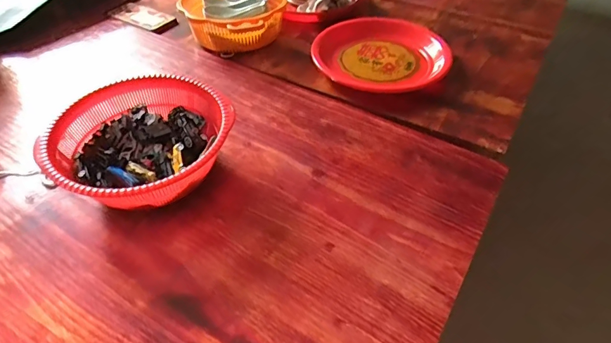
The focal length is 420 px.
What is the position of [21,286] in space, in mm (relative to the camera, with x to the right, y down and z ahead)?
(-333, 135, 489)

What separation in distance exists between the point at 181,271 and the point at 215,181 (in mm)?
144

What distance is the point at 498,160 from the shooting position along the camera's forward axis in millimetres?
634

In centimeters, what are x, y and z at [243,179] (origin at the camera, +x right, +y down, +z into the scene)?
(-9.0, 1.1, 60.4)

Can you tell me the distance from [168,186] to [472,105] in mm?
508

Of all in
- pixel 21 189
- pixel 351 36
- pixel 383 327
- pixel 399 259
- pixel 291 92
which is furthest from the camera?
pixel 351 36

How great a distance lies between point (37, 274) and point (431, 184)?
523mm

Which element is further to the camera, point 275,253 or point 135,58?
point 135,58

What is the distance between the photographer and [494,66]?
759 mm

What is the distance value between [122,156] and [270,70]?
35.9cm

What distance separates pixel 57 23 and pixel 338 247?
798 mm

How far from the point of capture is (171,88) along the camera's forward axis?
632 millimetres

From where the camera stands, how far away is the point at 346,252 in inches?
20.45

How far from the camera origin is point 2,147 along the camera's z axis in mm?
677

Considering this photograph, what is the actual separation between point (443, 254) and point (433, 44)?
466mm

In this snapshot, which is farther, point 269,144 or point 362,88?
point 362,88

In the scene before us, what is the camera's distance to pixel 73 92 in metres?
0.779

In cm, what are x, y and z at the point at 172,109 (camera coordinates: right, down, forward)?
(-20.7, -9.6, 65.0)

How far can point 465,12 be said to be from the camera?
113.1 centimetres

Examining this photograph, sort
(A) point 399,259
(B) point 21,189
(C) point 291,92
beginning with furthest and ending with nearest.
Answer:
(C) point 291,92 > (B) point 21,189 > (A) point 399,259

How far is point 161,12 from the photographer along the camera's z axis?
3.185 ft

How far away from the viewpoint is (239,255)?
517mm

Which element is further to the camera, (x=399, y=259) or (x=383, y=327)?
(x=399, y=259)
